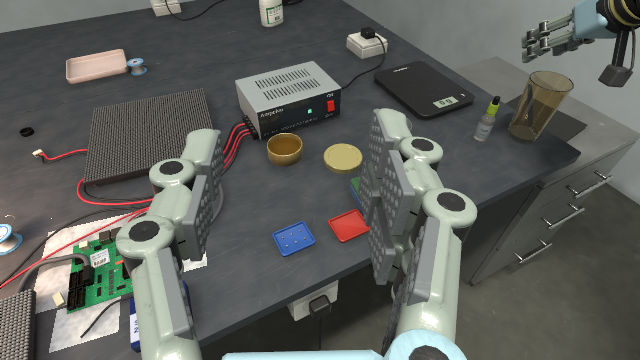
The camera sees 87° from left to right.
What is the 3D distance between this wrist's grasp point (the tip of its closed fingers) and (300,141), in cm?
55.6

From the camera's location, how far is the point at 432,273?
0.075m

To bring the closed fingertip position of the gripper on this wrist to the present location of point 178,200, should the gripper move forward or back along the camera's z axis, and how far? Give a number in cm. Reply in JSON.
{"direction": "back", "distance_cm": 4.0}

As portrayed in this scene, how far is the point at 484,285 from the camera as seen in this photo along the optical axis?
51.30 inches

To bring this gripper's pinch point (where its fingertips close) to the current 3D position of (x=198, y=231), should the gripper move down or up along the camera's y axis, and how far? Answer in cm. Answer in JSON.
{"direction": "down", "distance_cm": 2.5}

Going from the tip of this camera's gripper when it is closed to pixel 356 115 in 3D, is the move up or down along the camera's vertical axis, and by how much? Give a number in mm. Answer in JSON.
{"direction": "up", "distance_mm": 145}

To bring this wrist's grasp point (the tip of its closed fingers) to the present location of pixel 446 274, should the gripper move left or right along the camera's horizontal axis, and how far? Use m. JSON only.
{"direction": "right", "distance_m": 0.039}

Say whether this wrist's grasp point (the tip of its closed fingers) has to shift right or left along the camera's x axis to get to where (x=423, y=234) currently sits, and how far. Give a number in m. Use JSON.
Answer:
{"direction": "right", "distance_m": 0.037}

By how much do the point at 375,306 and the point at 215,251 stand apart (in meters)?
0.868

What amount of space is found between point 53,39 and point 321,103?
3.180 ft

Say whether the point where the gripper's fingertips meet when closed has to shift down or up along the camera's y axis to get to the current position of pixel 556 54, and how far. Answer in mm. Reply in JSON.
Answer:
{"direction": "up", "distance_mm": 214}

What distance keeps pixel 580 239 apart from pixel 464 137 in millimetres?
1118

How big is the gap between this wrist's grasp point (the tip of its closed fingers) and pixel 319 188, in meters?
0.498

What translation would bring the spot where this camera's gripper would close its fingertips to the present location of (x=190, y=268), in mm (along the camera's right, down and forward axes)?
(-192, 147, 382)

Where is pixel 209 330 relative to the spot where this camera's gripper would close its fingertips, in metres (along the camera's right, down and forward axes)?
(-0.141, 0.215, 0.318)

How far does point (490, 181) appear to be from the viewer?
0.654 m

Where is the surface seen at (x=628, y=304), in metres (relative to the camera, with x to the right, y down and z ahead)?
(1.145, 0.462, 1.251)

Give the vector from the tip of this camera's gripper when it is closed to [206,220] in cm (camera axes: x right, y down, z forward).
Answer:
(-2.8, 2.2, -3.2)

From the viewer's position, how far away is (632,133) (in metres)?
0.991

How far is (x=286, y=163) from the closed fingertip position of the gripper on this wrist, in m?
0.534
